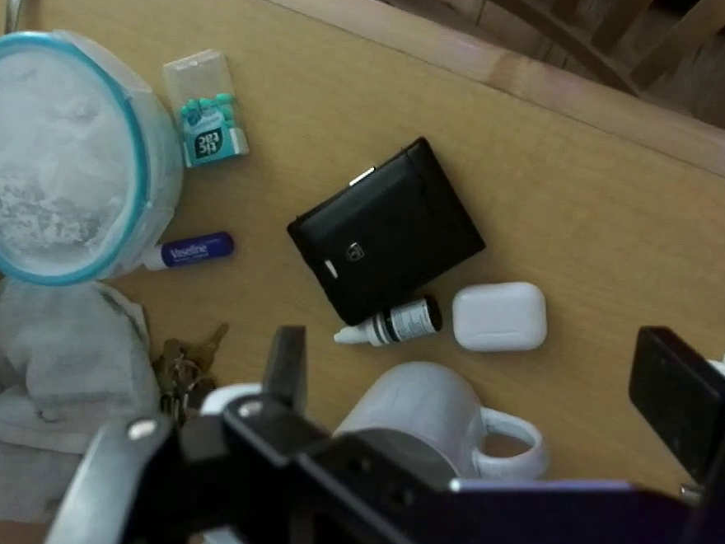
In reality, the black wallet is 11 centimetres wide.
